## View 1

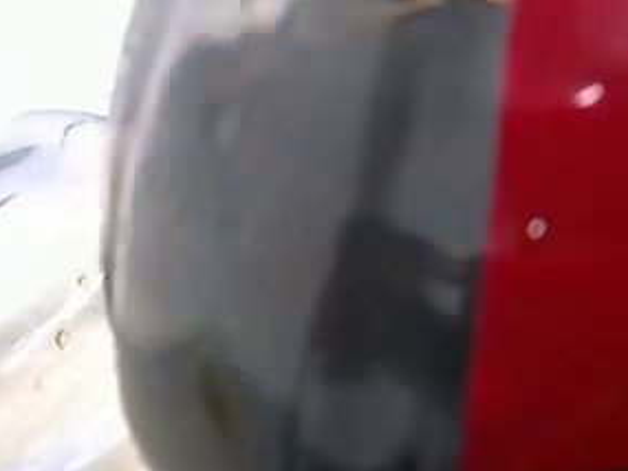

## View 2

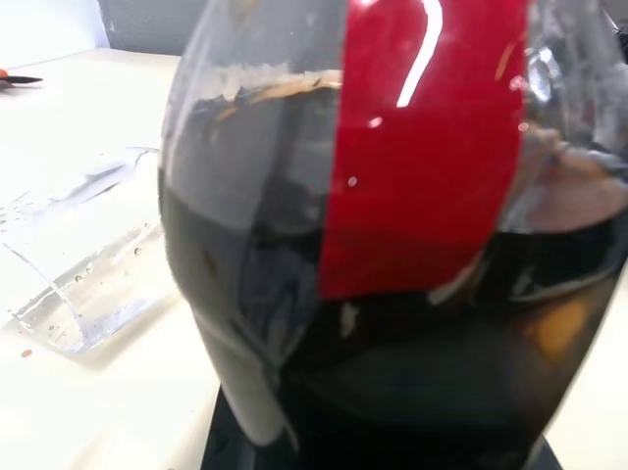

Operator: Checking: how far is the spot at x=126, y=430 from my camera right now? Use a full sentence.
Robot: The spot at x=126, y=430 appears at a camera distance of 14.5 cm.
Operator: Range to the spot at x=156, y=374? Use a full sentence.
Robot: In camera coordinates, the spot at x=156, y=374 has a depth of 16.5 cm.
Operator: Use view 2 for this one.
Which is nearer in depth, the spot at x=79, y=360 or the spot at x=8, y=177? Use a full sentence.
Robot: From the camera's viewpoint, the closer of the spot at x=79, y=360 and the spot at x=8, y=177 is the spot at x=79, y=360.
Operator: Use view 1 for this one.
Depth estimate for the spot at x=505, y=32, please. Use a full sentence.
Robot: The distance between the lens and the spot at x=505, y=32 is 8.9 cm.
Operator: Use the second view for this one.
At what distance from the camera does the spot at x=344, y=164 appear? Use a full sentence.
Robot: The spot at x=344, y=164 is at a depth of 11.4 cm.
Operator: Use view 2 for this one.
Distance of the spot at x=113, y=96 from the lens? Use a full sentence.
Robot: Seen from the camera, the spot at x=113, y=96 lies at a depth of 51.4 cm.
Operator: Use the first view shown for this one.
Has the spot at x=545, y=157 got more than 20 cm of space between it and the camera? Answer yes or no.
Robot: no
